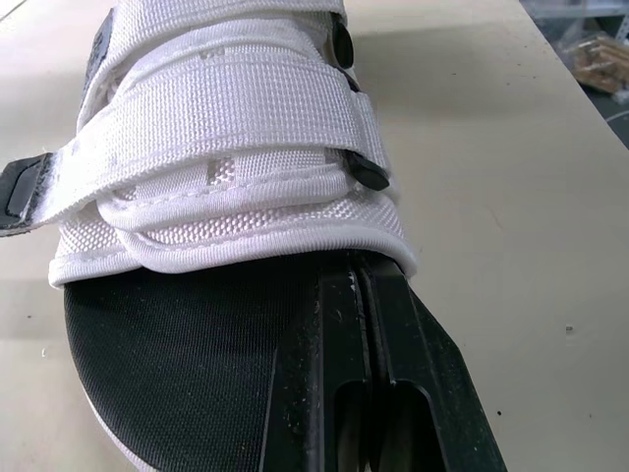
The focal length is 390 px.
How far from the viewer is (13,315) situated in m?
0.115

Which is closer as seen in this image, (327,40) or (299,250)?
(299,250)

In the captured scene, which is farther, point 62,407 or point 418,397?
point 62,407

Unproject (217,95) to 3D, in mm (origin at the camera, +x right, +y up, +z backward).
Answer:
(-21, 29, -80)

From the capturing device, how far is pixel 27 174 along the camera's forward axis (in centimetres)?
10.3

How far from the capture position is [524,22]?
0.217 metres

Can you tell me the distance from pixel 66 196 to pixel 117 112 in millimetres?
23

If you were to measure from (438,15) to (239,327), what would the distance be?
223mm

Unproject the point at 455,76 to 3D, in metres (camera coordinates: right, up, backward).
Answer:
(0.068, 0.079, -0.188)

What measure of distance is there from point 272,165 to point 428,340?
0.144 ft

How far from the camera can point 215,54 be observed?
0.279 ft

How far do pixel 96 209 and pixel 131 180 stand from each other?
16 millimetres

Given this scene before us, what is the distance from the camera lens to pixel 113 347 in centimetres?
9.0

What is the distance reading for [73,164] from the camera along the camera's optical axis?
93mm

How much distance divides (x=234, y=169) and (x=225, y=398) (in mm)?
48

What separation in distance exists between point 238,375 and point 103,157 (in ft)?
0.188

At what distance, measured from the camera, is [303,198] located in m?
0.078

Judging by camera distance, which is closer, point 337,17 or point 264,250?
point 264,250

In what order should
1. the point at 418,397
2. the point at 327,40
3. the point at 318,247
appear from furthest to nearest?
1. the point at 327,40
2. the point at 318,247
3. the point at 418,397

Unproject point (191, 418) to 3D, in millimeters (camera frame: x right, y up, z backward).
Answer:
(-26, -37, -79)

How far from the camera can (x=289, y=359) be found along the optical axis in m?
0.064

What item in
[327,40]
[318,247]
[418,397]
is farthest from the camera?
[327,40]

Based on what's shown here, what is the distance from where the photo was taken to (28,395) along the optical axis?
0.324 feet
